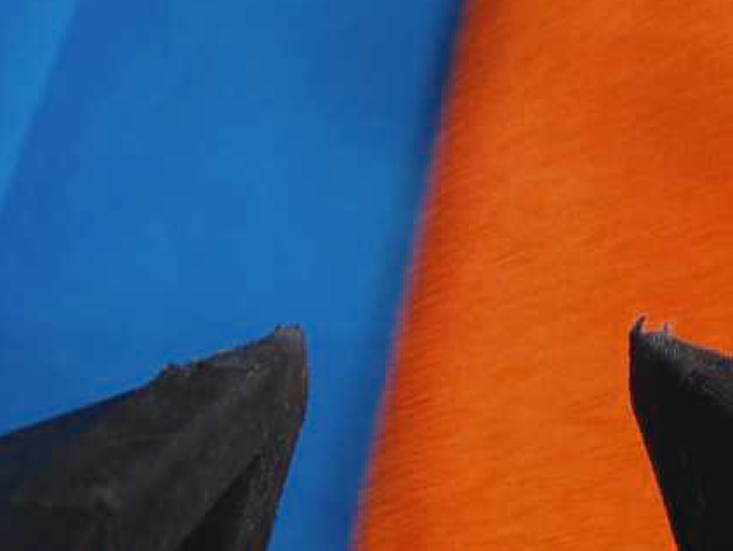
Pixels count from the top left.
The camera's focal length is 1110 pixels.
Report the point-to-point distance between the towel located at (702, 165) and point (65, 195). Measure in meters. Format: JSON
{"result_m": 0.156}
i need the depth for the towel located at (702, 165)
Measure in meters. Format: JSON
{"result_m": 0.263}
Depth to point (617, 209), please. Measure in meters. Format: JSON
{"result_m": 0.259}
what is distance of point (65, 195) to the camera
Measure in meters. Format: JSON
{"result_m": 0.278}
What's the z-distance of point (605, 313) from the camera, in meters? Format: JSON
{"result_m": 0.250}
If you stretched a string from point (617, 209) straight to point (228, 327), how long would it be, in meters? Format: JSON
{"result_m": 0.096}
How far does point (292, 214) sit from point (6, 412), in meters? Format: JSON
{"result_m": 0.081}
